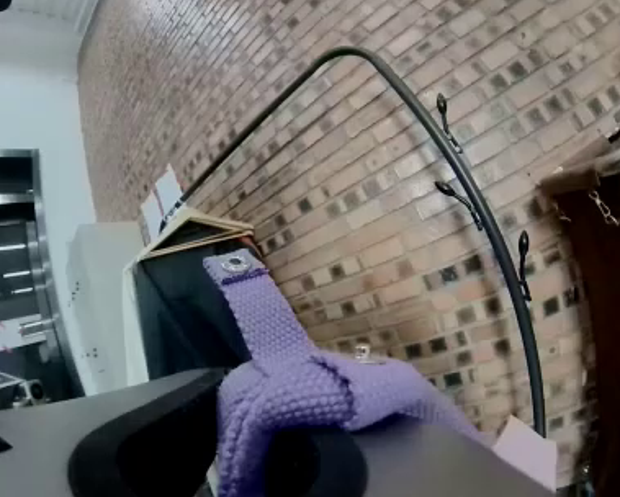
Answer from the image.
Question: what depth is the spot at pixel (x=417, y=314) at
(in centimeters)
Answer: 74.1 centimeters from the camera.

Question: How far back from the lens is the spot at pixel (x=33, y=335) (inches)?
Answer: Roughly 46.5 inches from the viewpoint.

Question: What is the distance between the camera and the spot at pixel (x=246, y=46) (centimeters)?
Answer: Roughly 86.7 centimeters.

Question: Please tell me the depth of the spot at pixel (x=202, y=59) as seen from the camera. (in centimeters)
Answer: Its depth is about 98.5 centimeters.

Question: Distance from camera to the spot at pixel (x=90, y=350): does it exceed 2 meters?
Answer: No

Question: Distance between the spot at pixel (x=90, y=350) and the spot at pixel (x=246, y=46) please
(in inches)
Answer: About 79.6 inches apart.

